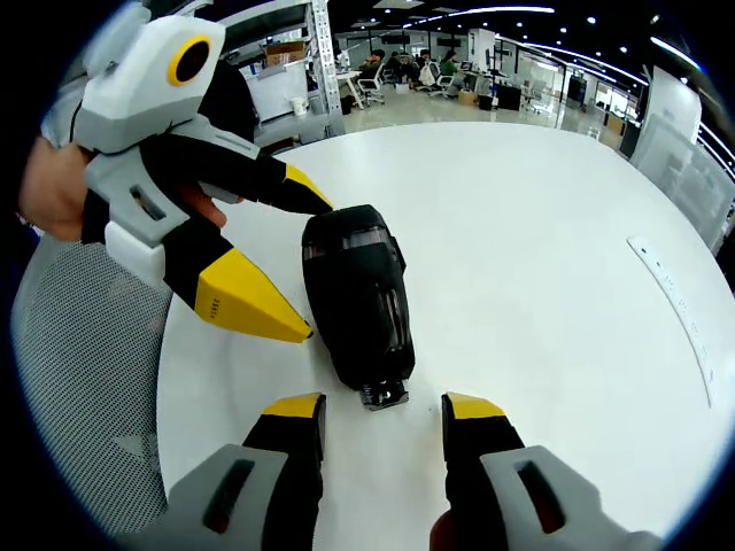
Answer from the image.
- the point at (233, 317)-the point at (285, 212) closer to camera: the point at (233, 317)
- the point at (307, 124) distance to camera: 772 mm
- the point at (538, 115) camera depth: 3175 mm
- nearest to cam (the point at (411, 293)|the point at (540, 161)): the point at (411, 293)
